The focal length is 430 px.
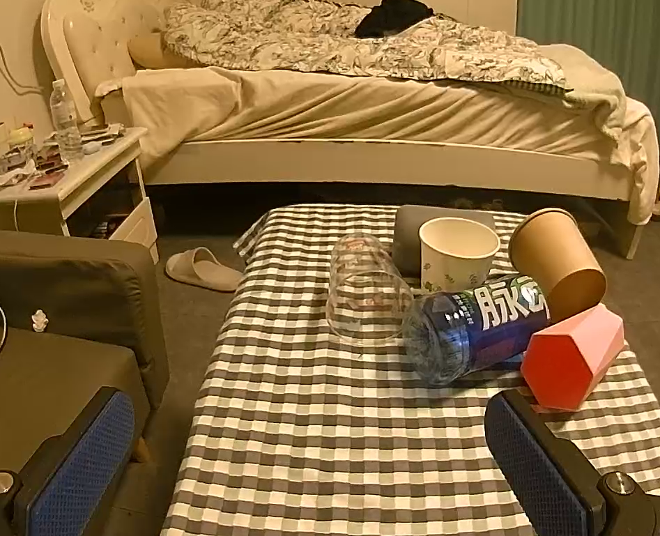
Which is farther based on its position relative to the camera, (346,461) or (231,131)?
(231,131)

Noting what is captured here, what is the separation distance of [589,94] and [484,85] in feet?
1.196

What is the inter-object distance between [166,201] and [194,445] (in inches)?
58.89

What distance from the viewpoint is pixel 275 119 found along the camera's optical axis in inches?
49.01

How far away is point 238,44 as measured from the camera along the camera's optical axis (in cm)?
136.3

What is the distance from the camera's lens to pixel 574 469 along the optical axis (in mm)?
73

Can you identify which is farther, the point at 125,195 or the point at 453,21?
the point at 453,21

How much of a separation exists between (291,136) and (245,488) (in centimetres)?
115.2

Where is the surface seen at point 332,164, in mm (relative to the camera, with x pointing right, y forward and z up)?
(8, 1299, 318)

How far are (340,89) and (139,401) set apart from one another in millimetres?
998

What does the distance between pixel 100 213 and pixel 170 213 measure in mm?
411

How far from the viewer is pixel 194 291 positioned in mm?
1263

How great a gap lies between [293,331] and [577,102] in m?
1.255

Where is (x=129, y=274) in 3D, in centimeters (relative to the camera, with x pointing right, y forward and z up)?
(-31.2, 61.9, -1.0)

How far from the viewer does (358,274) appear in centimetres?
45.5

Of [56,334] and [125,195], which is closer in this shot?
[56,334]

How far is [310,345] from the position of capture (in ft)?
1.203

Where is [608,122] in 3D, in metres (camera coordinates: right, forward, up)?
(0.935, 1.151, 0.482)

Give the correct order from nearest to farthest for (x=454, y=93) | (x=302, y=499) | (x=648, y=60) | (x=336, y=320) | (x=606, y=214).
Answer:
1. (x=302, y=499)
2. (x=336, y=320)
3. (x=454, y=93)
4. (x=606, y=214)
5. (x=648, y=60)

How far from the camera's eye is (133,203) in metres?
1.258

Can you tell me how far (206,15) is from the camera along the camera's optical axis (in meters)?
1.397

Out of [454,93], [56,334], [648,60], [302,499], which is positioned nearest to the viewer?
[302,499]

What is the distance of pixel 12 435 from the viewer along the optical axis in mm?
462
